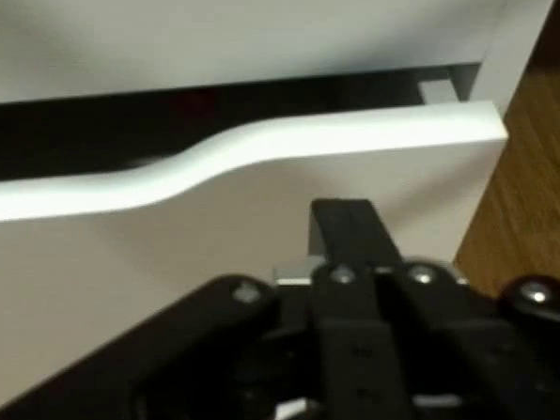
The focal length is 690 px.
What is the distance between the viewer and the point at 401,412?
0.291ft

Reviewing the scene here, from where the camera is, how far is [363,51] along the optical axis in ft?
0.713

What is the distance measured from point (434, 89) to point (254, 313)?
0.464 ft

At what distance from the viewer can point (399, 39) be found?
21.6 centimetres

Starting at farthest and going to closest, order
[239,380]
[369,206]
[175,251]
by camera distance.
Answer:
[175,251]
[369,206]
[239,380]

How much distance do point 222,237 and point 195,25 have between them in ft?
0.239

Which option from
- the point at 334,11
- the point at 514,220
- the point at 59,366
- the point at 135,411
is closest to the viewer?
the point at 135,411

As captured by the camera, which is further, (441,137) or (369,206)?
(441,137)

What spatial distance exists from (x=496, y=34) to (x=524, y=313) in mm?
125

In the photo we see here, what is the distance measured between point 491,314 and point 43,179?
14.7cm

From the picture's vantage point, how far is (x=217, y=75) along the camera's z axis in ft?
0.713

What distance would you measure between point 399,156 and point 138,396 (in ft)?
0.442

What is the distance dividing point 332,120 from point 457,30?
0.158 ft

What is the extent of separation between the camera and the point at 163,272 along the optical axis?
249mm

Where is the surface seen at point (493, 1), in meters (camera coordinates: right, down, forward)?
(0.063, -0.062, 0.208)

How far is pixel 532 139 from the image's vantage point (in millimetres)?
848

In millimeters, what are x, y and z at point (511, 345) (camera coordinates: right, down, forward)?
(33, 19, 104)

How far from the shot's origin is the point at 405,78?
0.235 meters

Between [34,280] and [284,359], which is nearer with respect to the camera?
[284,359]

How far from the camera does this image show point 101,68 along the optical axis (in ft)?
0.684

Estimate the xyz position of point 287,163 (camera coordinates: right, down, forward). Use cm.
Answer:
(0.2, -1.4, 20.6)

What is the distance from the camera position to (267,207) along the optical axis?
0.732 feet

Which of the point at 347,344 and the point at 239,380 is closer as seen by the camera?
the point at 347,344
